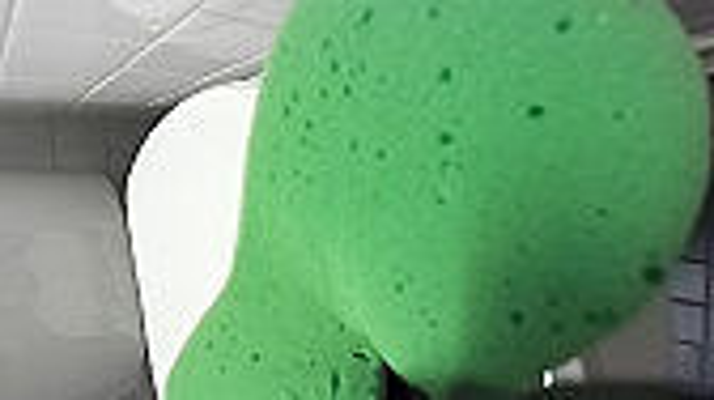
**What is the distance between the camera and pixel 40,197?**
479 mm.

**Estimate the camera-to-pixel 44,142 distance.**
566 mm.

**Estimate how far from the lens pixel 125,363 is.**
523 mm.

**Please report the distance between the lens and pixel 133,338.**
527 mm.

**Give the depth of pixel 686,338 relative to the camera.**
451 mm.

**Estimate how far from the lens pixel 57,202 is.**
487 mm.

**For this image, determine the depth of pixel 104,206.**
514 mm.

